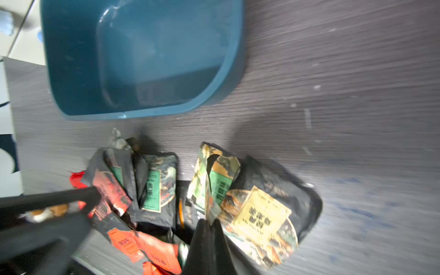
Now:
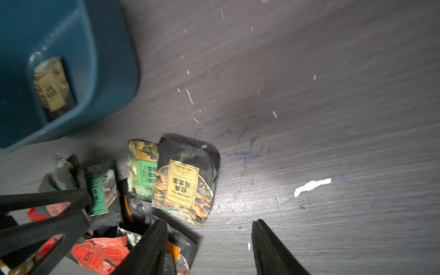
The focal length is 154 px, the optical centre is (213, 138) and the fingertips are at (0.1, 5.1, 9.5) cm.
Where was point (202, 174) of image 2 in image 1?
[293, 218]
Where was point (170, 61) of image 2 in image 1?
[294, 66]
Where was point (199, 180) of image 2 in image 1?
[285, 223]
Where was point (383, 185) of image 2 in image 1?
out of view
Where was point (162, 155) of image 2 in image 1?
[245, 178]
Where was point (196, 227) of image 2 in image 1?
[260, 266]
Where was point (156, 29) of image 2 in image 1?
[284, 16]
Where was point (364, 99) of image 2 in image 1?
out of view
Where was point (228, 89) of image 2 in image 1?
[376, 127]
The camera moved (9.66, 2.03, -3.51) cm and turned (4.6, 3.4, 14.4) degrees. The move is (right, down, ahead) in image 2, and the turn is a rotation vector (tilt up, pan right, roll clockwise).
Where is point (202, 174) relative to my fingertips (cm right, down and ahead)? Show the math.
In image 1: (293, 218)
Lens distortion: small
Without the rotation = (293, 218) rotated by (-4.6, -3.4, -14.4) degrees = (304, 209)
Disparity in x = 304 − 202 = 102 px
Pixels from centre = 304 − 213 = 91 px
Depth = (focal length × move right − pixels from centre × move ahead) ÷ disparity = (154 × 9.66 − 91 × (-3.51)) ÷ 102 = (1487.64 − (-319.41)) ÷ 102 = 1807.05 ÷ 102 = 17.7 cm
Right of the camera ≈ -1.3 cm
Down from the camera ≈ 3.8 cm
From the fingertips = (right, down, depth) − fingertips = (-1.3, 3.8, 17.7) − (0.1, 5.1, 9.5) = (-1.4, -1.3, 8.2) cm
Between the fingers? no
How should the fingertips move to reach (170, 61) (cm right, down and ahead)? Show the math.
In image 1: (294, 66)
Lens distortion: small
Without the rotation = (294, 66) rotated by (-4.6, -3.4, -14.4) degrees = (263, 67)
Disparity in x = 263 − 170 = 93 px
Pixels from centre = 263 − 213 = 50 px
Depth = (focal length × move right − pixels from centre × move ahead) ÷ disparity = (154 × 9.66 − 50 × (-3.51)) ÷ 93 = (1487.64 − (-175.5)) ÷ 93 = 1663.14 ÷ 93 = 17.9 cm
Right of the camera ≈ -5.0 cm
Down from the camera ≈ -8.3 cm
From the fingertips = (right, down, depth) − fingertips = (-5.0, -8.3, 17.9) − (0.1, 5.1, 9.5) = (-5.1, -13.4, 8.4) cm
Between the fingers? no
